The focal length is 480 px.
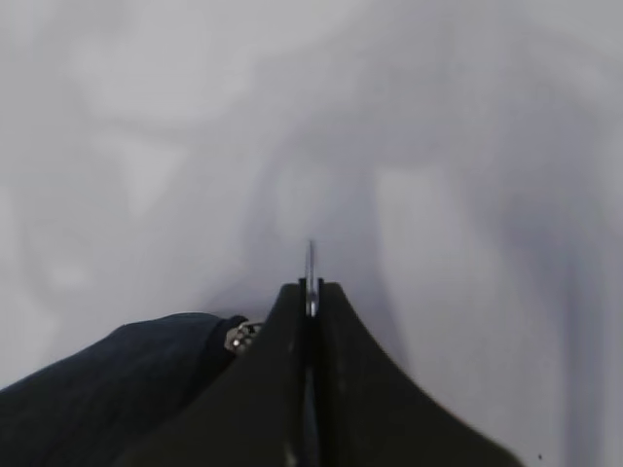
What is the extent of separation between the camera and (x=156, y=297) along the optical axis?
28.5 centimetres

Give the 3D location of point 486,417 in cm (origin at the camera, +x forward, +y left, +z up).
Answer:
(22.4, -8.0, -9.4)

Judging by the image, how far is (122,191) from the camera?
0.308 m

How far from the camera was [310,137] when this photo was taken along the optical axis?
0.914 ft

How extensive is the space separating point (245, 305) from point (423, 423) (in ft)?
0.696

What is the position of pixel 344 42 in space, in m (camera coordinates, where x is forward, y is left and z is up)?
(0.281, -0.018, 0.102)

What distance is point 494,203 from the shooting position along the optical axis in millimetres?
241

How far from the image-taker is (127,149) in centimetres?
31.5

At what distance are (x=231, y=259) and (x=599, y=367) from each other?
192 mm

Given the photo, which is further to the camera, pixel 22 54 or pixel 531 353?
pixel 22 54

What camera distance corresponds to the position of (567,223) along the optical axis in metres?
0.230

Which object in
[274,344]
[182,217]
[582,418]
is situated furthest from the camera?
[182,217]

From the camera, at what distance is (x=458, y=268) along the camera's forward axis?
24.1 cm

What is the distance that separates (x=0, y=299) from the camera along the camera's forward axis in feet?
1.014

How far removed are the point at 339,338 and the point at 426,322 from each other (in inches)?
6.40

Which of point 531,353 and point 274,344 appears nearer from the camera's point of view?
point 274,344

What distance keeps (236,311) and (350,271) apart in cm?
6.9

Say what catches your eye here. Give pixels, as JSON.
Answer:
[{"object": "thin metal ring", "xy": [310, 268]}]
